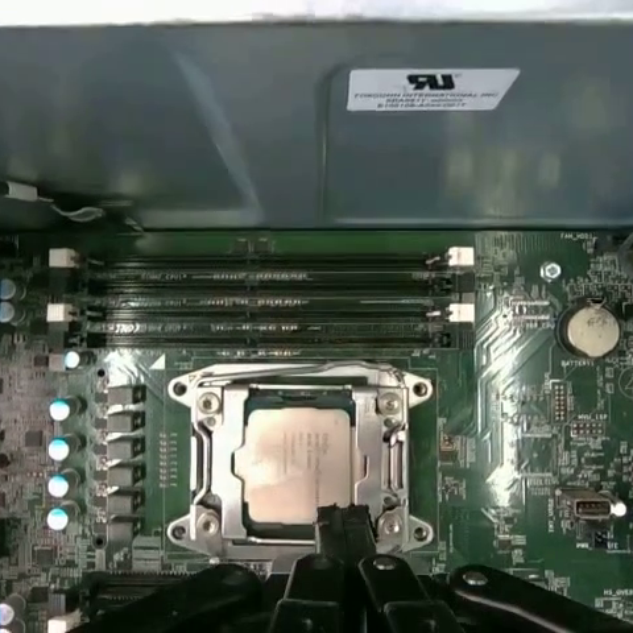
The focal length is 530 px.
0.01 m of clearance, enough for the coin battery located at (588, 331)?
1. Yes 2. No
2. No

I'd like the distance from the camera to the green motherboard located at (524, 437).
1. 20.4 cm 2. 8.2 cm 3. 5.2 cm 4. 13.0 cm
1. 20.4 cm

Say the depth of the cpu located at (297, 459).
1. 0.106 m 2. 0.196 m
2. 0.196 m

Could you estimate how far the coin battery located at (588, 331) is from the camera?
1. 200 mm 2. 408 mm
1. 200 mm

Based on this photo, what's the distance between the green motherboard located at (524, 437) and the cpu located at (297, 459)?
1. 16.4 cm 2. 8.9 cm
2. 8.9 cm

